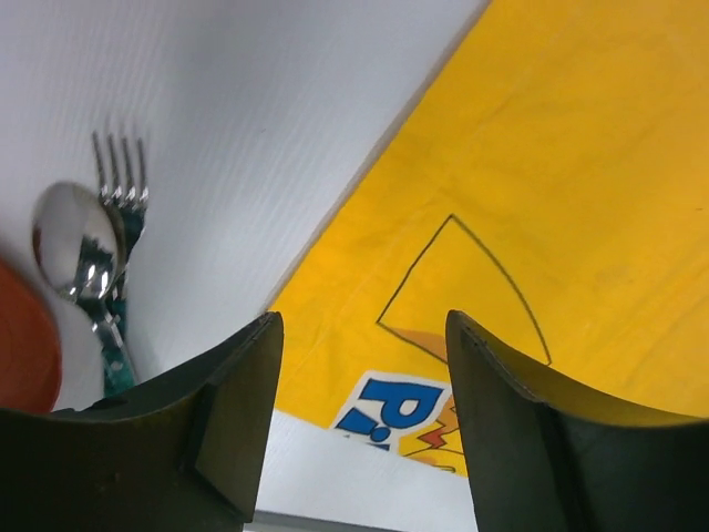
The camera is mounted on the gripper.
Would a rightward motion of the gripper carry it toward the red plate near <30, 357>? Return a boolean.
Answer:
false
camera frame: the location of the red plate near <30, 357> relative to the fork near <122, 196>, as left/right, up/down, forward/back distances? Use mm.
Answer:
68 to the left, 92 down and 23 forward
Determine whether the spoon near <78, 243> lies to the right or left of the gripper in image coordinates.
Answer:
left
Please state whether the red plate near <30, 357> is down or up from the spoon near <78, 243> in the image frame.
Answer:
down
